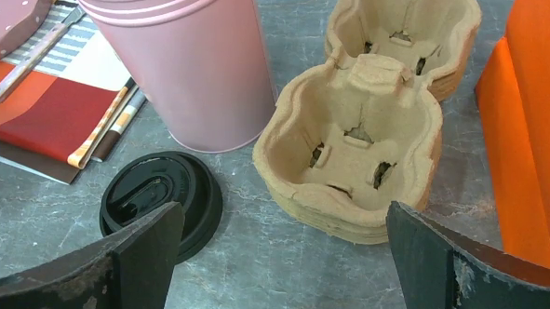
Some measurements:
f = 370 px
[INFO] left or right from the fingertips to the metal utensil at pixel (40, 49): Left.
[INFO] end effector approach distance the metal utensil at pixel (40, 49): 26.9 centimeters.
